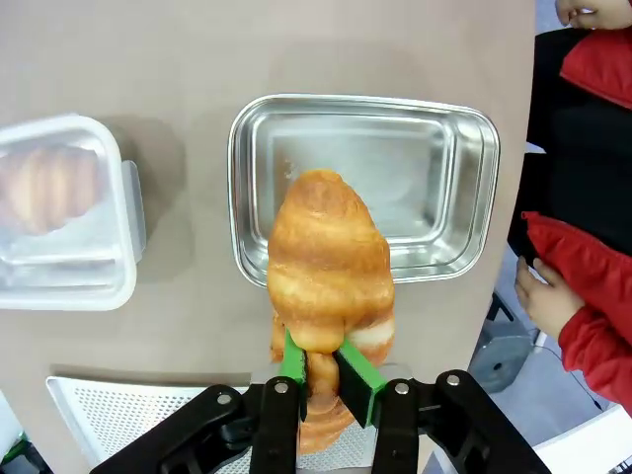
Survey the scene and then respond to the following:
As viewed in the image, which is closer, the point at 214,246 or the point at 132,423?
the point at 214,246

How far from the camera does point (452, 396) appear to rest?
0.311 feet

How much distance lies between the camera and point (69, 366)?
0.303m

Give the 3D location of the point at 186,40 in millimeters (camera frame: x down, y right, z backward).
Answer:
(-147, -95, -218)

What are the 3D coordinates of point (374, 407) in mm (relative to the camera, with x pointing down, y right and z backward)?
(53, 19, -106)

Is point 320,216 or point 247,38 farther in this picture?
point 247,38

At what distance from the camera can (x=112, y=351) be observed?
0.303 metres

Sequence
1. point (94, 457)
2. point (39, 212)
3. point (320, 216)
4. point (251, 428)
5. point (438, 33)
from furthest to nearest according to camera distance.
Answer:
point (94, 457) > point (438, 33) > point (39, 212) > point (320, 216) > point (251, 428)

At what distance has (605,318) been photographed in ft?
1.037

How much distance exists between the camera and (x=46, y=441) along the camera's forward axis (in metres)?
0.345

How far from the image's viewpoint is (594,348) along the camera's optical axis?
311mm

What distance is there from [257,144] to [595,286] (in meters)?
0.385

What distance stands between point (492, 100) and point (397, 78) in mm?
91

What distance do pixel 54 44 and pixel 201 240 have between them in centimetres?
20.9

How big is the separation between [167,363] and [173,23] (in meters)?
0.301

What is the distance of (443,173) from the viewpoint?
283 mm

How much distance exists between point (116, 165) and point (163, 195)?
0.232 ft

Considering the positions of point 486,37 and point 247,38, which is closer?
point 247,38

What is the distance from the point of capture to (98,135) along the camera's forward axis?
0.180 metres

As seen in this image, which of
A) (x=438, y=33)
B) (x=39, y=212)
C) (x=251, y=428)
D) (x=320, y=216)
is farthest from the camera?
(x=438, y=33)

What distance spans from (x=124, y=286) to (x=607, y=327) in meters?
0.484

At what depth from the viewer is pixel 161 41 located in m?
0.215

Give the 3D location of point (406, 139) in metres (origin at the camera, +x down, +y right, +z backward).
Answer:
(-0.082, 0.071, -0.269)
